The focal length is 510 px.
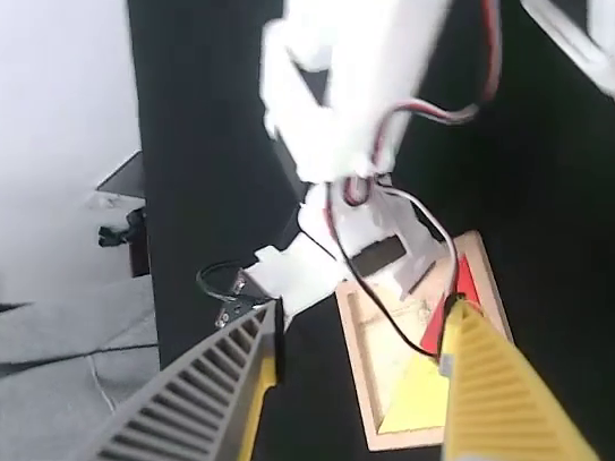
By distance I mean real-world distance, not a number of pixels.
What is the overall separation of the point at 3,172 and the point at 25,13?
1.522ft

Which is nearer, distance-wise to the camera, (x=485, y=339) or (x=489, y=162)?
(x=485, y=339)

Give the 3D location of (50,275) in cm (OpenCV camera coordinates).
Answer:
(-84.8, 15.0, 170.5)

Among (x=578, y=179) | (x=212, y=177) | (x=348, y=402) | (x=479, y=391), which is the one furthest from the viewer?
(x=212, y=177)

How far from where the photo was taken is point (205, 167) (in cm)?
58.6

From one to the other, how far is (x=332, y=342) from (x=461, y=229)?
148 mm

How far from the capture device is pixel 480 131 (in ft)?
1.125

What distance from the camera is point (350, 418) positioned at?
40.6 centimetres

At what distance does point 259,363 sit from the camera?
0.112 m

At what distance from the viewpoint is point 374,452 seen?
387 millimetres

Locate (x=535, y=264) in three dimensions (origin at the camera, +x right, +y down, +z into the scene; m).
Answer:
(0.137, 0.021, 0.312)

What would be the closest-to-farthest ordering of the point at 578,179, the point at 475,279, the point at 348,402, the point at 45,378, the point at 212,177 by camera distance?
1. the point at 578,179
2. the point at 475,279
3. the point at 348,402
4. the point at 212,177
5. the point at 45,378

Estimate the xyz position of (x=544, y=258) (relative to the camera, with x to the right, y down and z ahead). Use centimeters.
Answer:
(14.1, 1.7, 30.8)

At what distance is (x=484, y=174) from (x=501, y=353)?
25.1cm

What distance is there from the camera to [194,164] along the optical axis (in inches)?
23.72

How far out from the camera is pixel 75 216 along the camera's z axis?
59.26 inches

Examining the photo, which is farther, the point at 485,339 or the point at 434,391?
the point at 434,391

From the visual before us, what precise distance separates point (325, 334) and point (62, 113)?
1.026 m

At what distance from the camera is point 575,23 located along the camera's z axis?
0.984 ft

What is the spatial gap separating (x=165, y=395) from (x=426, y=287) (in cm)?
29.2

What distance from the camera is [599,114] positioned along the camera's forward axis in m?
0.292

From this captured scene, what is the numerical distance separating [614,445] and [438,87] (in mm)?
247
